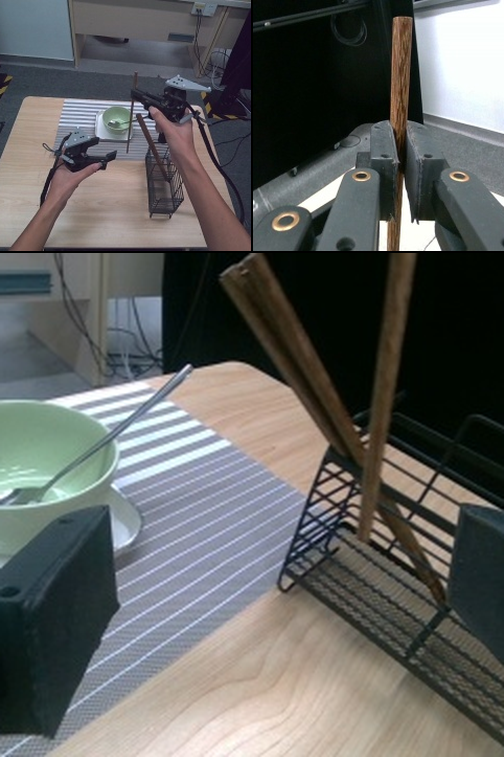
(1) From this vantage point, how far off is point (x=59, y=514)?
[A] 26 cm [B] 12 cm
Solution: A
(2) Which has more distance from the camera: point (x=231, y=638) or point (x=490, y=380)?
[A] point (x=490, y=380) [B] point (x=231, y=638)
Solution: A
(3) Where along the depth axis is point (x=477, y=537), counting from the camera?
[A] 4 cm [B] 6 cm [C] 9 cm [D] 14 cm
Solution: C
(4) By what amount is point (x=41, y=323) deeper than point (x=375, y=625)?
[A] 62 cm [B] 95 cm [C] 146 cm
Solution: C
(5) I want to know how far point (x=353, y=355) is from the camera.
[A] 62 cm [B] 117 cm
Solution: B
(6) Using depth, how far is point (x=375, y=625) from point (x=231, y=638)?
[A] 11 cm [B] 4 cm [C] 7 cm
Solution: A
